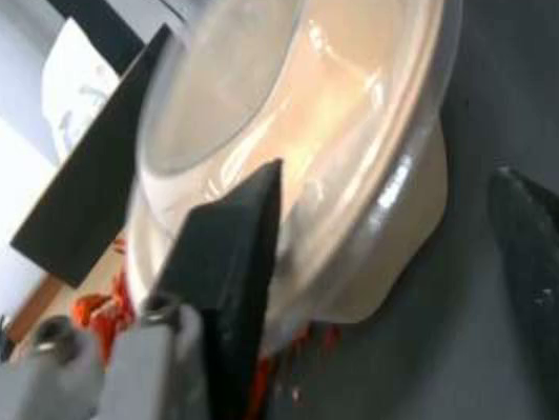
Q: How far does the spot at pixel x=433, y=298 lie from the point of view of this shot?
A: 16.6 centimeters.
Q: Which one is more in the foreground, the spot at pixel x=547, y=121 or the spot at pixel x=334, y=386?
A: The spot at pixel x=547, y=121.
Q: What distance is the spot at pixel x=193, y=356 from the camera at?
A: 9.0 centimeters.
